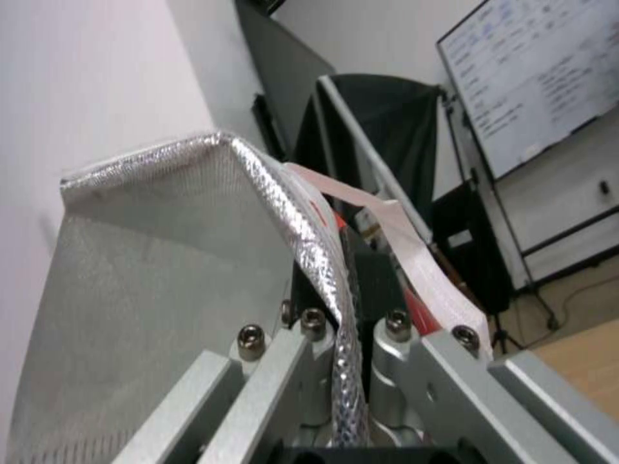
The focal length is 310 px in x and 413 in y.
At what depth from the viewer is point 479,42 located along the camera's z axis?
214.5 centimetres

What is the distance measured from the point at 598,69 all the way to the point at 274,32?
2.155 metres

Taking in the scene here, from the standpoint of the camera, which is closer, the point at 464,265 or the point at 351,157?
the point at 351,157

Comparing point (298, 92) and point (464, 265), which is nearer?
point (298, 92)

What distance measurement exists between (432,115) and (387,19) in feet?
4.867

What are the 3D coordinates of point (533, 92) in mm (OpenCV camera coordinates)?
(1498, -704, 2078)

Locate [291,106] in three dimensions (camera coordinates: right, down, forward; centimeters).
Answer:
(-6.0, -30.1, 100.1)

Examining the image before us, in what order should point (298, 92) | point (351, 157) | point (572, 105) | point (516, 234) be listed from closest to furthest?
point (298, 92)
point (351, 157)
point (572, 105)
point (516, 234)

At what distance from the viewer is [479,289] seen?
2576 millimetres

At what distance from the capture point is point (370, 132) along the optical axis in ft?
4.226

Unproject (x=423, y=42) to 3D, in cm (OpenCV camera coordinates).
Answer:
(89.6, -112.2, 244.9)

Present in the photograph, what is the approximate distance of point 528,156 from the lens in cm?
214.3

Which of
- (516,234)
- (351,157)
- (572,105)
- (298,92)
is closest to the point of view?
(298,92)

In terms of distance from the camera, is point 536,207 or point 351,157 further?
point 536,207

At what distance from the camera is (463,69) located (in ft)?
7.233

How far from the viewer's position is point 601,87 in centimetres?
195.7

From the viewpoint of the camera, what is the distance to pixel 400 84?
136.0 cm

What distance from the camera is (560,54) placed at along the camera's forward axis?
2.002 meters

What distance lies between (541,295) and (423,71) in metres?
1.603

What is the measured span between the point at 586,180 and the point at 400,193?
1977mm

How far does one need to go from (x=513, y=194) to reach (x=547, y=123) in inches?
19.57

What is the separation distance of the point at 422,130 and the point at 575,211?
182.4cm

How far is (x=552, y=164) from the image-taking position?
232.7 cm
